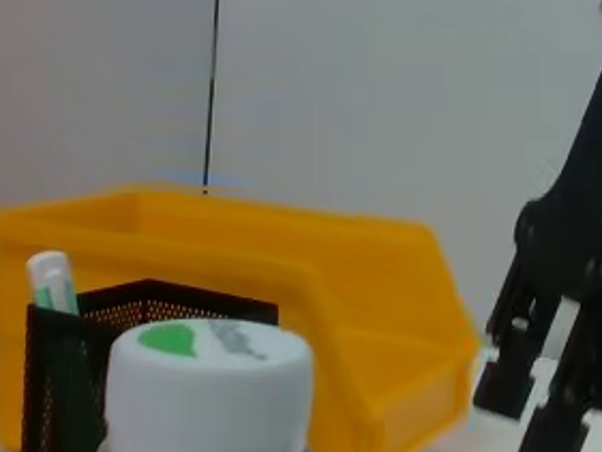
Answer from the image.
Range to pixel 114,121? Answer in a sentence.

Measured from the camera, pixel 114,121 is 33.9 inches away.

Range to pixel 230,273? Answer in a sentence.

Measured from the camera, pixel 230,273 is 22.8 inches away.

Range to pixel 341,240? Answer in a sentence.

Measured from the camera, pixel 341,240 is 27.4 inches away.

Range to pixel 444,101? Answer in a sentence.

Measured from the camera, pixel 444,101 is 36.3 inches away.

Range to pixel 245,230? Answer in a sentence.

Measured from the camera, pixel 245,230 is 28.3 inches away.

